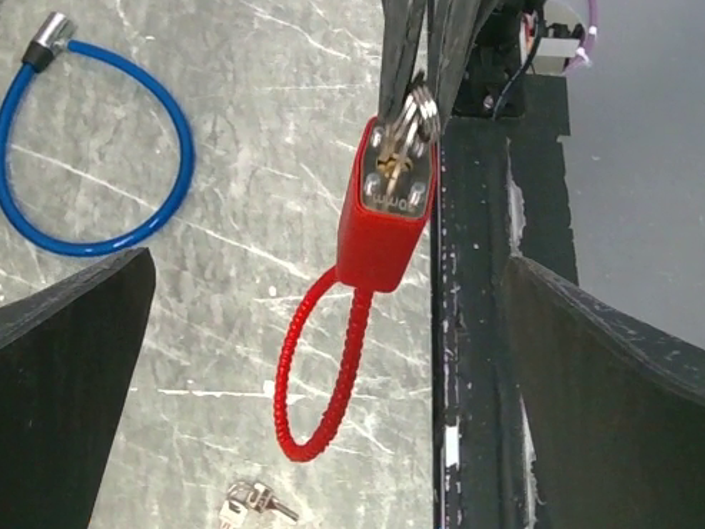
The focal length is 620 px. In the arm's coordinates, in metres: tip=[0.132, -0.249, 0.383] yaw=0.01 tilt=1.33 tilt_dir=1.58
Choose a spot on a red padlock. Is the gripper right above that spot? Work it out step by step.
Red padlock: at (386, 209)
Going straight down, the gripper lands at: (344, 418)
Offset right in the image ≈ 0.013 m
Offset up in the image ≈ 0.009 m
Image right, in the arm's axes = (cos(yaw), sin(yaw)) = (cos(0.01), sin(0.01)) = (1.000, 0.010)
Image up, in the arm's axes = (-sin(yaw), cos(yaw)) = (-0.010, 1.000)
Move = offset right * image right + offset up * image up = 0.013 * (1.000, 0.010) + 0.009 * (-0.010, 1.000) = (0.013, 0.009) m
New position = tip + move = (0.132, -0.249) + (0.013, 0.009) = (0.145, -0.240) m
Length of the move = sqrt(0.013^2 + 0.009^2) = 0.016 m
Lined up (within 0.02 m)? 0.016 < 0.02, so yes
